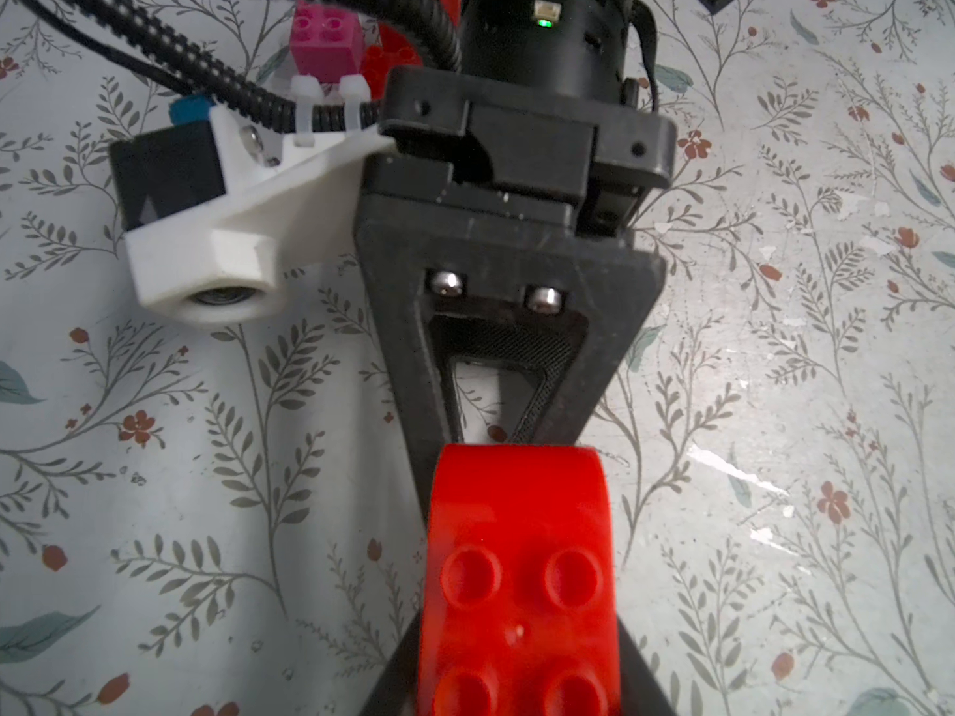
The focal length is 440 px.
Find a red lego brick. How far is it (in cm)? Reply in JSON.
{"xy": [519, 679], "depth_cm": 7.0}
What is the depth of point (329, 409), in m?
0.18
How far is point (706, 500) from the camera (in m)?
0.17
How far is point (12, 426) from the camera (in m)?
0.17
